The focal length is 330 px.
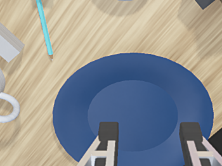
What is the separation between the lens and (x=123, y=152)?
577 mm

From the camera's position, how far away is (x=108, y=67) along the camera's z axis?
1.566 ft

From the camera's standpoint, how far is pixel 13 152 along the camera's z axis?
1.960 ft

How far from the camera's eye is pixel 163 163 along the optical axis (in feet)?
1.884

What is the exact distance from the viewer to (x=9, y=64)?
50.0cm

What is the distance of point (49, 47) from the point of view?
47.3cm

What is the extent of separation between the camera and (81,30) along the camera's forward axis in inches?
18.25
